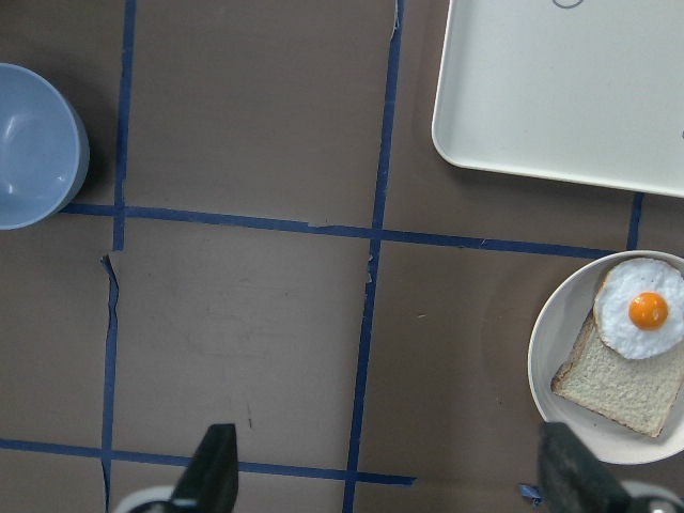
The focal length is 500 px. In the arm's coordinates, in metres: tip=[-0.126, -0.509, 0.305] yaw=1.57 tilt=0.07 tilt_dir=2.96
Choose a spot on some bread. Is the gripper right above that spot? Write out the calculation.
Bread: pixel (633, 392)
Going straight down, the gripper lands at: (356, 304)
Error right in the image ≈ 0.255 m
Error up in the image ≈ -0.087 m
Image right, in the arm's axes = (cos(yaw), sin(yaw)) = (cos(1.57), sin(1.57)) = (0.001, 1.000)
Image up, in the arm's axes = (-sin(yaw), cos(yaw)) = (-1.000, 0.001)
Move = error right × image right + error up × image up = 0.255 × (0.001, 1.000) + (-0.087) × (-1.000, 0.001) = (0.087, 0.255) m
Target = tip + move = (-0.126, -0.509) + (0.087, 0.255) = (-0.039, -0.254) m
Length of the move = √(0.087² + 0.255²) = 0.269 m
Lined up (within 0.02 m)? 0.269 ≥ 0.02, so no
